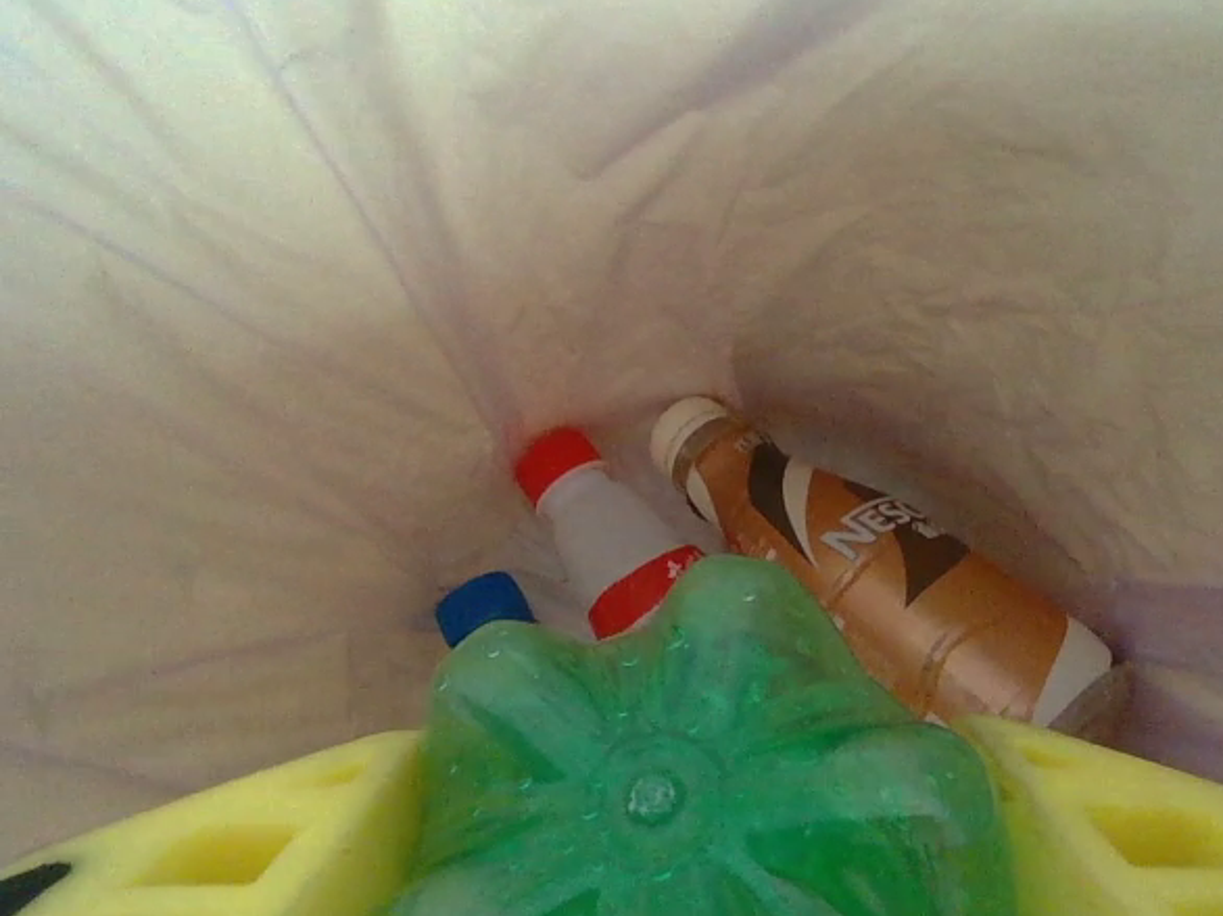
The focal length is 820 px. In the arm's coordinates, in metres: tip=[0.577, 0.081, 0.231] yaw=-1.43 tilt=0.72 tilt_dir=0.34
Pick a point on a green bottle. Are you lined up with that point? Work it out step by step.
Green bottle: pixel (700, 781)
Where the gripper would land if lowered vertically: (688, 764)
Gap right in the image ~ 0.005 m
Gap up in the image ~ 0.000 m
Image right, in the arm's axes = (cos(yaw), sin(yaw)) = (cos(-1.43), sin(-1.43)) = (0.140, -0.990)
Image up, in the arm's axes = (-sin(yaw), cos(yaw)) = (0.990, 0.140)
Move = gap right * image right + gap up * image up = 0.005 * (0.140, -0.990) + 0.000 * (0.990, 0.140) = (0.001, -0.005) m
Target = tip + move = (0.577, 0.081) + (0.001, -0.005) = (0.578, 0.076) m
Distance to move = sqrt(0.001**2 + (-0.005)**2) = 0.005 m
Lined up (within 0.02 m)? 0.005 < 0.02, so yes
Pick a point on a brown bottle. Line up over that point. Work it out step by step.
Brown bottle: pixel (898, 572)
Where the gripper would land if lowered vertically: (688, 764)
Gap right in the image ~ 0.035 m
Gap up in the image ~ 0.034 m
Image right, in the arm's axes = (cos(yaw), sin(yaw)) = (cos(-1.43), sin(-1.43)) = (0.140, -0.990)
Image up, in the arm's axes = (-sin(yaw), cos(yaw)) = (0.990, 0.140)
Move = gap right * image right + gap up * image up = 0.035 * (0.140, -0.990) + 0.034 * (0.990, 0.140) = (0.039, -0.030) m
Target = tip + move = (0.577, 0.081) + (0.039, -0.030) = (0.616, 0.051) m
Distance to move = sqrt(0.039**2 + (-0.030)**2) = 0.049 m
Lined up to begin with (within 0.02 m)? 0.049 >= 0.02, so no
